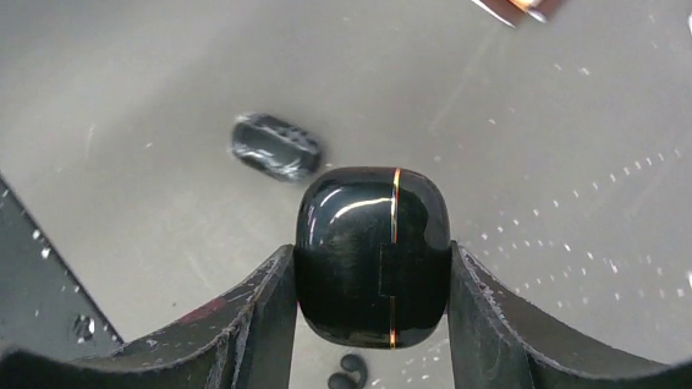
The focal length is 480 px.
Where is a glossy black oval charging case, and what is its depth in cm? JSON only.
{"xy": [372, 234], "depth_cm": 13.0}
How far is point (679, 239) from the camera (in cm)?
31.7
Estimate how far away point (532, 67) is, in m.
0.350
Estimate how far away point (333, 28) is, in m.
0.371
